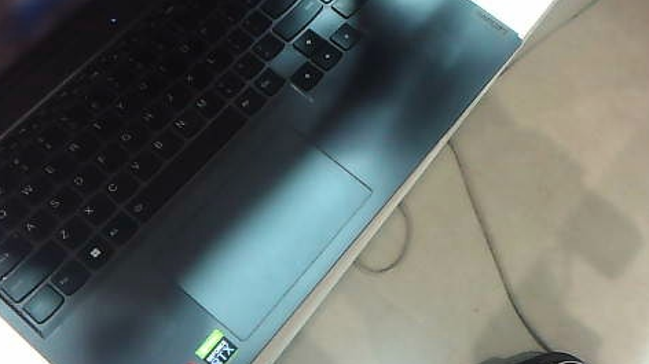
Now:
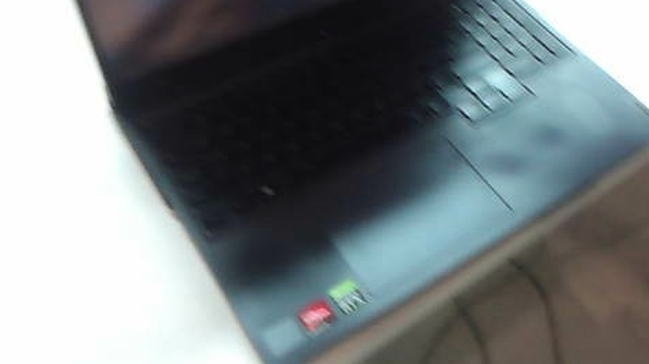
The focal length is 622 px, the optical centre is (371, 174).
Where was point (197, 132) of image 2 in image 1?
out of view
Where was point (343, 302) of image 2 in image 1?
[211, 358]
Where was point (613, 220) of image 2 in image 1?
hidden
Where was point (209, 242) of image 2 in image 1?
[45, 336]
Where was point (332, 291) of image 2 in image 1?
[197, 350]
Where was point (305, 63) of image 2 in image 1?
[96, 68]
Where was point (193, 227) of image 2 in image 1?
[23, 324]
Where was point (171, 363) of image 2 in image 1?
out of view
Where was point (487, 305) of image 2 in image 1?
hidden
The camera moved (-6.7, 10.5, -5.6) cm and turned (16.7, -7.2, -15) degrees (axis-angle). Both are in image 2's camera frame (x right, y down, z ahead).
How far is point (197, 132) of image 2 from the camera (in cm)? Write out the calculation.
In image 1: out of view, so can't triangulate
Depth by eye ≈ 44.8 cm
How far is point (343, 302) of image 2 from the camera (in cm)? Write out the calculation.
In image 1: (211, 358)
Lens distortion: small
Corrected for the turn = (211, 358) rotated by (-16.7, 7.2, 15) degrees = (206, 523)
Parallax in y = 523 - 302 = 221 px
Pixels from centre = 523 - 174 = 349 px
Depth = (focal length · move down - pixels from centre · move ahead) / parallax = (622 · 10.5 - 349 · (-5.6)) / 221 = (6531 - (-1954.4)) / 221 = 8485.4 / 221 = 38.4 cm
